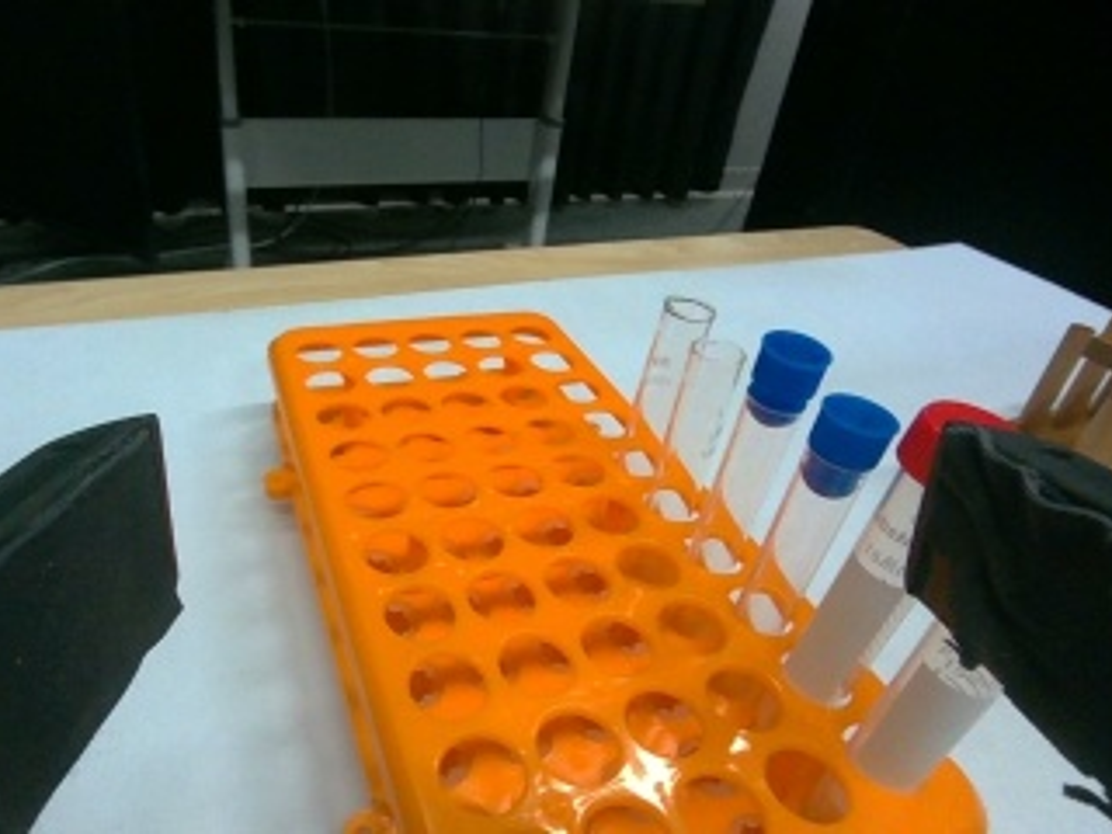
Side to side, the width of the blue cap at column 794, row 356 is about 1.5 cm.
